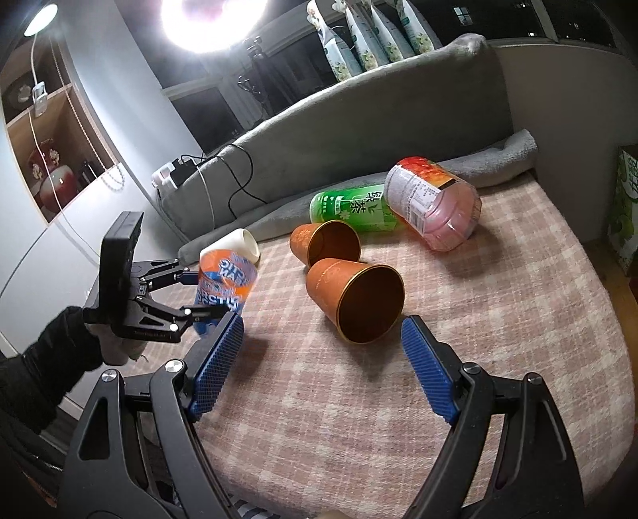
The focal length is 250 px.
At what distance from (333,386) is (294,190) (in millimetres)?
366

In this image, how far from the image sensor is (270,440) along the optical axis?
0.177 metres

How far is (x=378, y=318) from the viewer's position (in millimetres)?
229

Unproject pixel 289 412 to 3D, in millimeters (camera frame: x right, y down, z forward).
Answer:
(-29, 150, 194)

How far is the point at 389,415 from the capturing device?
154 millimetres

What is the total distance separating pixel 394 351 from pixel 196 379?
0.172 meters

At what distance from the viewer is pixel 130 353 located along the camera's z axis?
0.738ft

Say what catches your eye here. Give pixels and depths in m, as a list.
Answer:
- green bottle (351, 210): 0.322 m
- pink-white bottle (434, 203): 0.208 m

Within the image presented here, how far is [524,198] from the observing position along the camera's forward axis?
228 millimetres

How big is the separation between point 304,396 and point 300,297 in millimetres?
141

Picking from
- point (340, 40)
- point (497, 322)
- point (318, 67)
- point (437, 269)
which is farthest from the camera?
point (318, 67)

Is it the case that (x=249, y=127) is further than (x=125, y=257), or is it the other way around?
(x=249, y=127)

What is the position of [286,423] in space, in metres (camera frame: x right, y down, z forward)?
(-0.032, 0.158, 0.186)

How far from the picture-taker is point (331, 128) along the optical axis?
0.362 m

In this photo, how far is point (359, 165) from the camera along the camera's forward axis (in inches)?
15.56

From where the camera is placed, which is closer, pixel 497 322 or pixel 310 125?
pixel 497 322

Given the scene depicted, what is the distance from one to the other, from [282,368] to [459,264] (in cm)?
21.6

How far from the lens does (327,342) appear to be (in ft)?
0.794
